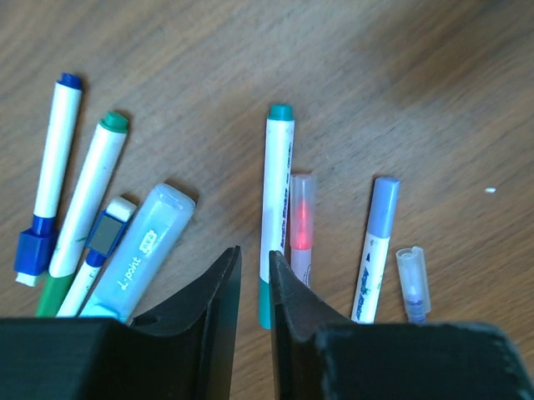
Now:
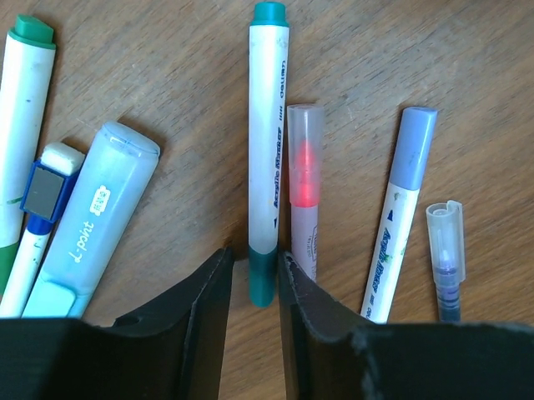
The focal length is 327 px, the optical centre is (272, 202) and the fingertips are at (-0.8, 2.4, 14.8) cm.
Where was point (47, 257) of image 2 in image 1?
[99, 284]
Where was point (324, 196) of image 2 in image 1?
[317, 241]
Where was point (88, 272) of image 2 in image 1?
[129, 298]
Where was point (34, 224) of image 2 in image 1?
[92, 258]
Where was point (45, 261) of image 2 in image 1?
[96, 288]
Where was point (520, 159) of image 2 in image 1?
[465, 216]
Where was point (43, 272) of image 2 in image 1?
[94, 297]
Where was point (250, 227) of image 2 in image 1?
[261, 263]
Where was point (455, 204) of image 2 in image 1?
[418, 249]
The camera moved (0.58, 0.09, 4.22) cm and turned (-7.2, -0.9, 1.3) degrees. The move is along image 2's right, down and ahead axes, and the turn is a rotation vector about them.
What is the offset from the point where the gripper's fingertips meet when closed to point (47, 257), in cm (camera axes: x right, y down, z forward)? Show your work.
Same point in image 1: (99, 284)
Lens distortion: small
With the camera's turn undone = (99, 284) rotated by (7.2, 0.9, -1.3) degrees = (111, 245)
Shift in x = 111 − 47 = 64 px
Pixels from centre = 111 − 272 = -161 px
Depth = (focal length × move right − pixels from centre × move ahead) / shift = (327 × 0.58 − (-161) × 4.22) / 64 = (189.66 − (-679.42)) / 64 = 869.08 / 64 = 13.6 cm
Right of the camera = (x − centre x) × depth / focal length = (47 − 272) × 13.6 / 327 = -9.4 cm
Down from the camera = (y − centre y) × depth / focal length = (257 − 202) × 13.6 / 327 = 2.3 cm
Offset = (right, down, depth) − fingertips = (-9.4, 2.3, 13.6) − (-0.8, 2.4, 14.8) = (-8.6, -0.1, -1.2) cm
Between the fingers? no
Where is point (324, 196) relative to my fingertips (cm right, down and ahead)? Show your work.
Same point in image 1: (317, 241)
Lens distortion: small
With the camera's turn undone = (317, 241) rotated by (7.2, 0.9, -1.3) degrees = (322, 199)
Shift in y = 199 − 196 = 3 px, too small to triangulate
Depth ≈ 13.9 cm
Right of the camera = (x − centre x) × depth / focal length = (324 − 272) × 13.9 / 327 = 2.2 cm
Down from the camera = (y − centre y) × depth / focal length = (196 − 202) × 13.9 / 327 = -0.3 cm
Offset = (right, down, depth) − fingertips = (2.2, -0.3, 13.9) − (-0.8, 2.4, 14.8) = (3.0, -2.7, -0.9) cm
Between the fingers? no
